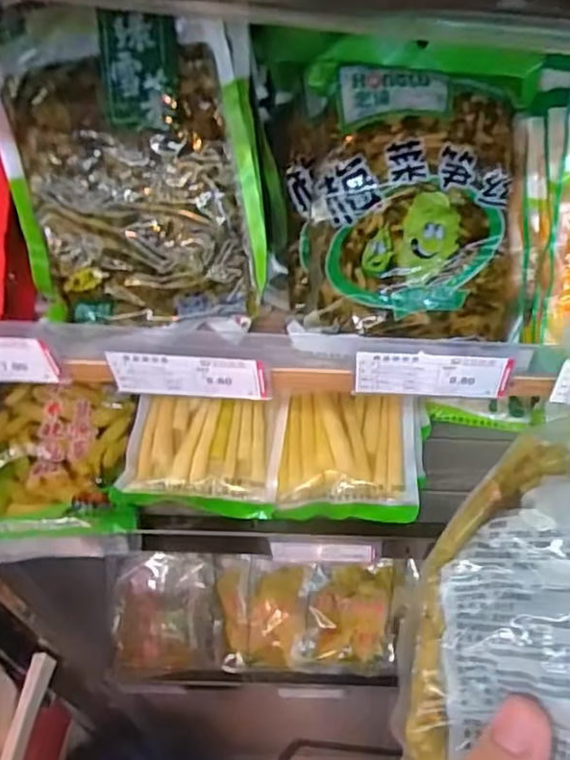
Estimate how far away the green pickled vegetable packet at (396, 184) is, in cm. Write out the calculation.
Endpoints: (396, 40), (396, 337)
Physical span ~ 18.8 cm
Span in pixels = 337 - 40 = 297 px
Focal length ~ 650 px
Distance = focal length * physical span / span in pixels = 650 * 18.8 / 297 = 41.1 cm
